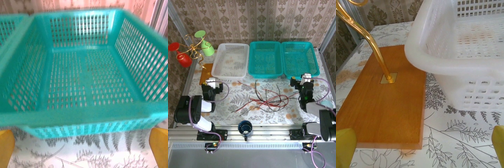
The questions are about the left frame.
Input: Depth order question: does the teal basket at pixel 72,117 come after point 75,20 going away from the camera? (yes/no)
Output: No.
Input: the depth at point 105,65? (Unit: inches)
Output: The depth is 14.0 in.
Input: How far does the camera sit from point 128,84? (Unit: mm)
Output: The camera is 298 mm from point 128,84.
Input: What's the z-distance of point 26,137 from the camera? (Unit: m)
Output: The camera is 0.216 m from point 26,137.
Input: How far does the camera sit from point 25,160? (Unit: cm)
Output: The depth is 19.1 cm.
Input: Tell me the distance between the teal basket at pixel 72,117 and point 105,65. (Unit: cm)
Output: Roughly 25.8 cm.
